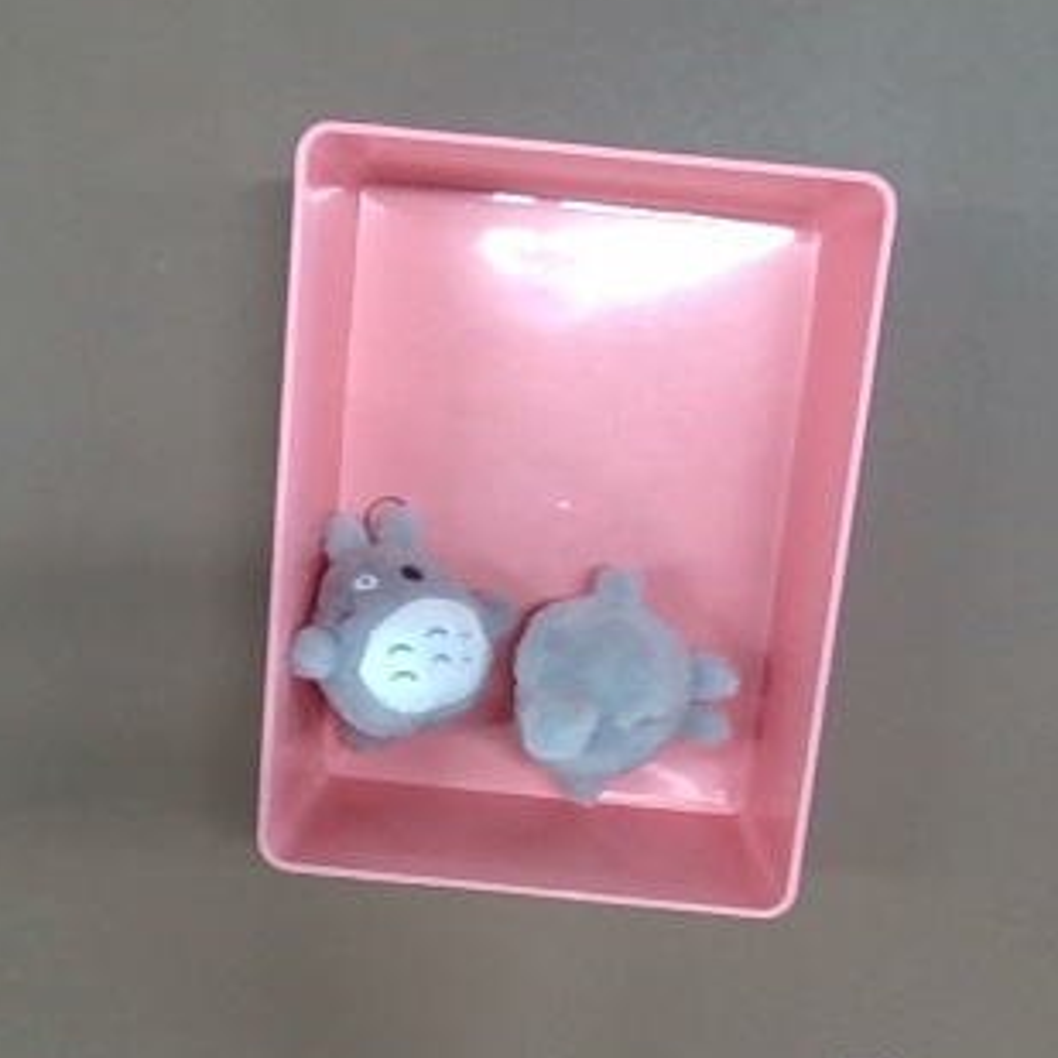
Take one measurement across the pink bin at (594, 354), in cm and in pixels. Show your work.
Real size ≈ 24.7 cm
Edges: (280, 495), (843, 548)
Apparent size = √((843 - 280)² + (548 - 495)²) = 565 px
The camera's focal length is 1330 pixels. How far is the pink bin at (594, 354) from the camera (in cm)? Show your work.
Distance from the camera = focal length · real size / apparent size = 1330 · 24.7 / 565 = 58.1 cm
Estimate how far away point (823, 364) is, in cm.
60.7
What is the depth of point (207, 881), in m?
0.709
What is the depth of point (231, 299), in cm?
64.2
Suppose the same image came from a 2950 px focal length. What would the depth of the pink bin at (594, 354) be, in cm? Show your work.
Distance from the camera = focal length · real size / apparent size = 2950 · 24.7 / 565 = 129.0 cm
